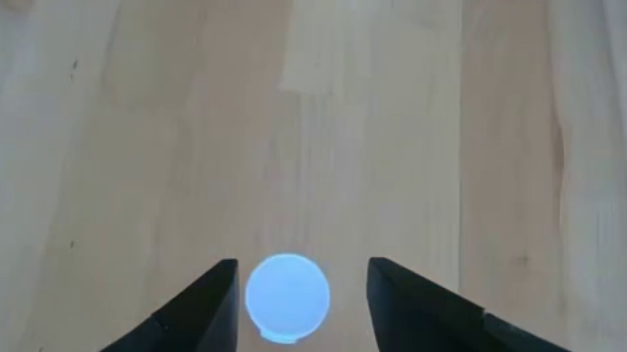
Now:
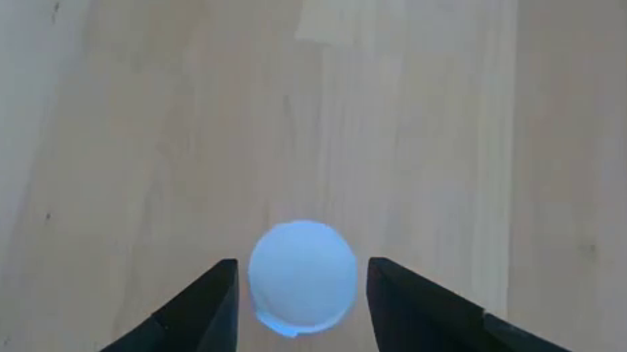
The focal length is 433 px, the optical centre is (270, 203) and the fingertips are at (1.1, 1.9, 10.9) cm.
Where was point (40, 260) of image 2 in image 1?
[66, 281]
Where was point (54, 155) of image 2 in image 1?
[75, 192]
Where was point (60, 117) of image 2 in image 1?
[81, 160]
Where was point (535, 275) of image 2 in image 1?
[480, 283]
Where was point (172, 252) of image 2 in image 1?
[176, 273]
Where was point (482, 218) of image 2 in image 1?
[436, 239]
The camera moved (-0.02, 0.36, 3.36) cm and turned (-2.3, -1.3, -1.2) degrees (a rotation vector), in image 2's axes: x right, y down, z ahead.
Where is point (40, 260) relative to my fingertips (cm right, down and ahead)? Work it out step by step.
Same point in image 1: (66, 281)
Lens distortion: small
Corrected for the turn = (66, 281) rotated by (2.3, 1.3, 1.2) degrees = (78, 258)
Shift in x = 78 - 40 = 38 px
Pixels from centre = 78 - 270 = -192 px
Depth = (focal length * move right - pixels from centre * move ahead) / shift = (433 * (-0.02) - (-192) * 3.36) / 38 = (-8.66 - (-645.12)) / 38 = 636.46 / 38 = 16.7 cm
Right of the camera = (x - centre x) * depth / focal length = (40 - 270) * 16.7 / 433 = -8.9 cm
Down from the camera = (y - centre y) * depth / focal length = (260 - 203) * 16.7 / 433 = 2.2 cm
Offset = (right, down, depth) - fingertips = (-8.9, 2.2, 16.7) - (1.1, 1.9, 10.9) = (-10.0, 0.3, 5.8) cm
Between the fingers? no
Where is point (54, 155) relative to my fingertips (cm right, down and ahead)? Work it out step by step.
Same point in image 1: (75, 192)
Lens distortion: small
Corrected for the turn = (75, 192) rotated by (2.3, 1.3, 1.2) degrees = (87, 171)
Shift in x = 87 - 54 = 33 px
Pixels from centre = 87 - 270 = -183 px
Depth = (focal length * move right - pixels from centre * move ahead) / shift = (433 * (-0.02) - (-183) * 3.36) / 33 = (-8.66 - (-614.88)) / 33 = 606.22 / 33 = 18.4 cm
Right of the camera = (x - centre x) * depth / focal length = (54 - 270) * 18.4 / 433 = -9.2 cm
Down from the camera = (y - centre y) * depth / focal length = (155 - 203) * 18.4 / 433 = -2.0 cm
Offset = (right, down, depth) - fingertips = (-9.2, -2.0, 18.4) - (1.1, 1.9, 10.9) = (-10.3, -3.9, 7.5) cm
Between the fingers? no
